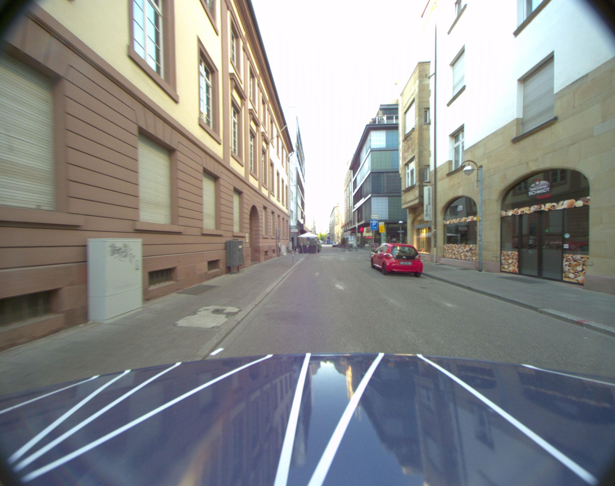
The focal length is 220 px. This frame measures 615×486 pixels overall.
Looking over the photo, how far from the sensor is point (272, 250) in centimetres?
1814

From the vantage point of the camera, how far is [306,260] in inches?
735

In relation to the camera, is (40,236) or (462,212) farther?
(462,212)

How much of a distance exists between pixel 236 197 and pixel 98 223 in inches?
291

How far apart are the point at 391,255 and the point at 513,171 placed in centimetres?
530

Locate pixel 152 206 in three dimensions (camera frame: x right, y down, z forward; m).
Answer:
(-4.07, -1.00, 5.63)

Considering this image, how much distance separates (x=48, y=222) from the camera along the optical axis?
344cm

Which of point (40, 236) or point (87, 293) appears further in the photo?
point (87, 293)

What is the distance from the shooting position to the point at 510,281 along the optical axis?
7.84m

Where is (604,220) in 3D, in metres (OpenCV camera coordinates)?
(7.47, -0.64, 5.46)

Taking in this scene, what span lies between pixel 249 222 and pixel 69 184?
35.9ft

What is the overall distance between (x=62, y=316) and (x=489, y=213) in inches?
518

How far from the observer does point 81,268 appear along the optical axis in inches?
143

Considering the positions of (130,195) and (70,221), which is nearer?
(70,221)

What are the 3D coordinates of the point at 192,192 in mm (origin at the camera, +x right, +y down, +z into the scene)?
(-3752, -1704, 6945)

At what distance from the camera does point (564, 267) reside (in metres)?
6.54

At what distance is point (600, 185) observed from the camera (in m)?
5.53

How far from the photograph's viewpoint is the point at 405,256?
10290 mm

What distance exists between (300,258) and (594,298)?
16861 millimetres

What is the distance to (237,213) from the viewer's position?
11.3 m

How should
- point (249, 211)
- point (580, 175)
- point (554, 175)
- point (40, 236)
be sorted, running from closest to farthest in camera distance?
point (40, 236) < point (580, 175) < point (554, 175) < point (249, 211)

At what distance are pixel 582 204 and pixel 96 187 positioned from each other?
11.8 metres

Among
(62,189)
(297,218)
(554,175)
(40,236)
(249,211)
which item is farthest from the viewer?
(297,218)
